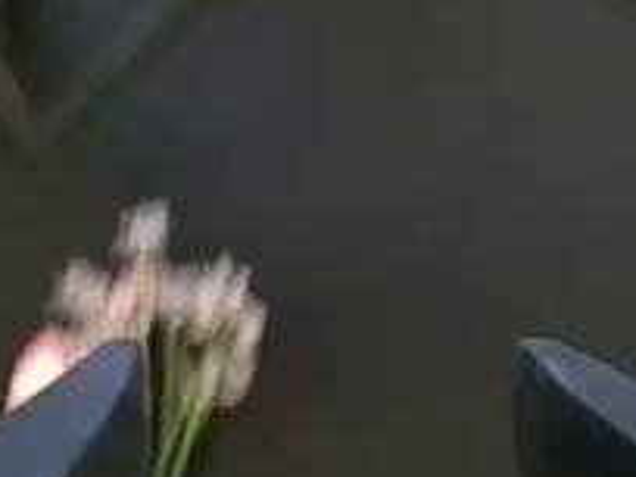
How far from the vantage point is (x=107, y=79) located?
0.659 meters

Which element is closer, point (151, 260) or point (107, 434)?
point (107, 434)

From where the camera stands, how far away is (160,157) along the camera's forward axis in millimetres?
624

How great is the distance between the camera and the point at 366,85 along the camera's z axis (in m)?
0.592

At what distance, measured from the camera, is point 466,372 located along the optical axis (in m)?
0.517

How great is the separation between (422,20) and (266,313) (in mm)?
194

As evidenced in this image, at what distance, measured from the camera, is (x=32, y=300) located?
2.034 ft

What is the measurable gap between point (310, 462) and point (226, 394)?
0.061 meters

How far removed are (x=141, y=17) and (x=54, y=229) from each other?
154 millimetres

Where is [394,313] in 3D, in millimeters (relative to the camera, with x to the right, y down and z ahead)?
(39, 39, 540)

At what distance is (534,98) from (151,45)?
25.4cm

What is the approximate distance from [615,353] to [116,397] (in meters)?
0.440

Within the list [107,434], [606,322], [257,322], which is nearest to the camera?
[107,434]

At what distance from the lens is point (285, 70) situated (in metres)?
0.615

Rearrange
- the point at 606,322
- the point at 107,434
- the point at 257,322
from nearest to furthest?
the point at 107,434 → the point at 606,322 → the point at 257,322

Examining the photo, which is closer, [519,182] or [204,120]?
[519,182]

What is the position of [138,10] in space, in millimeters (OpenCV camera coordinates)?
(-121, -153, 669)

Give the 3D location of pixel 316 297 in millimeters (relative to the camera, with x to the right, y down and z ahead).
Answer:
(-2, 32, 557)

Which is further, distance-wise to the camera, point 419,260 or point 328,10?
point 328,10

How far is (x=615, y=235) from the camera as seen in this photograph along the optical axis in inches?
20.26

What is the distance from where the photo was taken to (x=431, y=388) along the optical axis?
0.520 m

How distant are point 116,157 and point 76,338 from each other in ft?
0.392

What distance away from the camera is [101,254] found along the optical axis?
615mm
